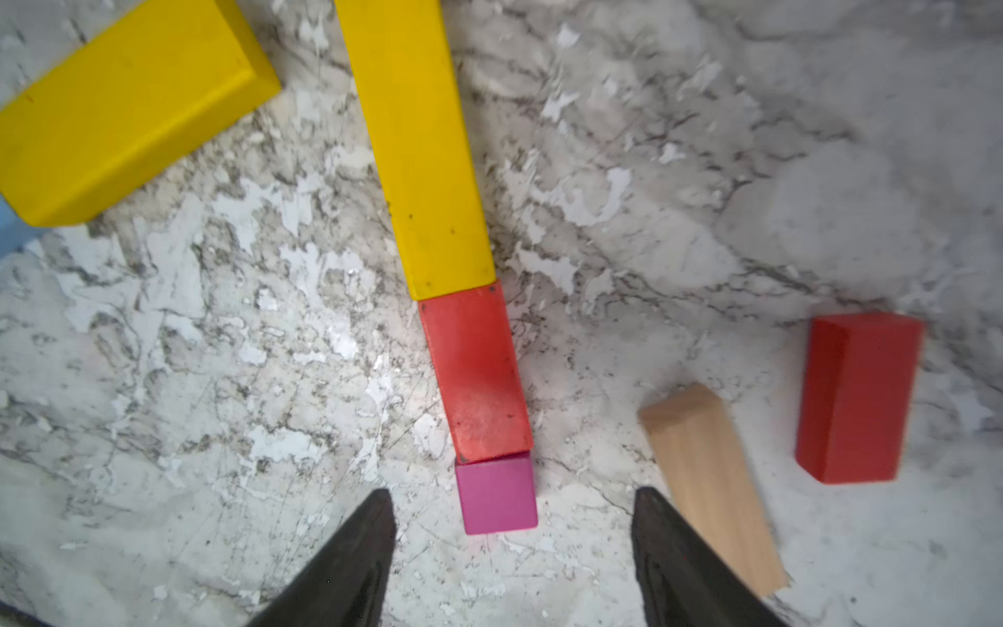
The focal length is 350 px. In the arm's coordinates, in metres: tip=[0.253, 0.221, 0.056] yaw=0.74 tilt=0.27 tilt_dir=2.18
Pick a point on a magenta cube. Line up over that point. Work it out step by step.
Magenta cube: pixel (496, 488)
Where the gripper would land: (502, 437)
Offset right in the image ≈ -0.002 m
Offset up in the image ≈ -0.020 m
Image right, in the arm's axes = (cos(yaw), sin(yaw)) = (cos(0.74), sin(0.74)) = (0.738, 0.674)
Image up, in the arm's axes = (-sin(yaw), cos(yaw)) = (-0.674, 0.738)
Move = offset right × image right + offset up × image up = -0.002 × (0.738, 0.674) + (-0.020) × (-0.674, 0.738) = (0.012, -0.016) m
New position = tip + move = (0.253, 0.221) + (0.012, -0.016) = (0.265, 0.205) m
Distance to move = √(0.012² + (-0.016)²) = 0.02000 m
Lined up to begin with (within 0.02 m)? 0.02000 ≥ 0.02, so no
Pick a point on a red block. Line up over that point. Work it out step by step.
Red block: pixel (862, 347)
Where the gripper would land: (502, 437)
Offset right in the image ≈ 0.128 m
Offset up in the image ≈ 0.033 m
Image right, in the arm's axes = (cos(yaw), sin(yaw)) = (cos(0.74), sin(0.74)) = (0.738, 0.674)
Image up, in the arm's axes = (-sin(yaw), cos(yaw)) = (-0.674, 0.738)
Move = offset right × image right + offset up × image up = 0.128 × (0.738, 0.674) + 0.033 × (-0.674, 0.738) = (0.072, 0.111) m
New position = tip + move = (0.253, 0.221) + (0.072, 0.111) = (0.325, 0.332) m
Distance to move = √(0.072² + 0.111²) = 0.132 m
Lined up to begin with (within 0.02 m)? 0.132 ≥ 0.02, so no
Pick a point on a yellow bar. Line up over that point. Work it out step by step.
Yellow bar: pixel (395, 31)
Where the gripper would land: (502, 437)
Offset right in the image ≈ -0.032 m
Offset up in the image ≈ 0.123 m
Image right, in the arm's axes = (cos(yaw), sin(yaw)) = (cos(0.74), sin(0.74)) = (0.738, 0.674)
Image up, in the arm's axes = (-sin(yaw), cos(yaw)) = (-0.674, 0.738)
Move = offset right × image right + offset up × image up = -0.032 × (0.738, 0.674) + 0.123 × (-0.674, 0.738) = (-0.107, 0.069) m
New position = tip + move = (0.253, 0.221) + (-0.107, 0.069) = (0.146, 0.290) m
Distance to move = √((-0.107)² + 0.069²) = 0.127 m
Lined up to begin with (within 0.02 m)? 0.127 ≥ 0.02, so no
